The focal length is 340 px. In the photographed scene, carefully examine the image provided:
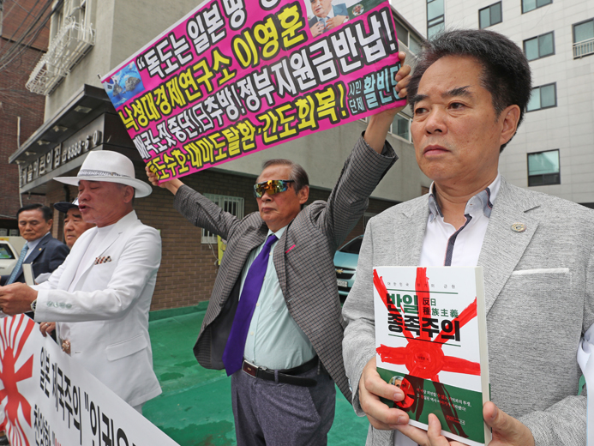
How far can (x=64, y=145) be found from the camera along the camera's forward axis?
6.88 meters

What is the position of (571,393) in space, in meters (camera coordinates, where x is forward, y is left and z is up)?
(0.90, -0.72, -0.45)

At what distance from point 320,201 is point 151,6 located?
6563 mm

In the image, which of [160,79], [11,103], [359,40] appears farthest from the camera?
[11,103]

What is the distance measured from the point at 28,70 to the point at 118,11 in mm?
14414

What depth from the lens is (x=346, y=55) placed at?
1.51 m

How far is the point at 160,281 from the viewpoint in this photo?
6766 mm

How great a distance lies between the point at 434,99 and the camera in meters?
1.06

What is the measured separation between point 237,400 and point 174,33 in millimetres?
2209

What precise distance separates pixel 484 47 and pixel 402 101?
396 mm

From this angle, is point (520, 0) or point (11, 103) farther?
point (520, 0)

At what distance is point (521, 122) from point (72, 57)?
28.1ft

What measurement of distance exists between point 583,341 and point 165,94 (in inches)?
95.8

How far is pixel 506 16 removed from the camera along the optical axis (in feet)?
67.0

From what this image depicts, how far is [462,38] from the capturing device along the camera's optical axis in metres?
1.07

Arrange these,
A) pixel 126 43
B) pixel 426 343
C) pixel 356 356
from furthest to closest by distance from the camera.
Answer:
pixel 126 43, pixel 356 356, pixel 426 343

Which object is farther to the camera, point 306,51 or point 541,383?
point 306,51

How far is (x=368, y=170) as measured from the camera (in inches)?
61.0

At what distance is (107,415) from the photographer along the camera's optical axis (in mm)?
1499

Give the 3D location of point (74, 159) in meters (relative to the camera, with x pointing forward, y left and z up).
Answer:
(6.32, 4.14, 1.19)

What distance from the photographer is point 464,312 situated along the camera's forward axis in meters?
0.70

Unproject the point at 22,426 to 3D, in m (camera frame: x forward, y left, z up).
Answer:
(2.46, 1.99, -1.48)

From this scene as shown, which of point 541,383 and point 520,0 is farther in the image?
point 520,0
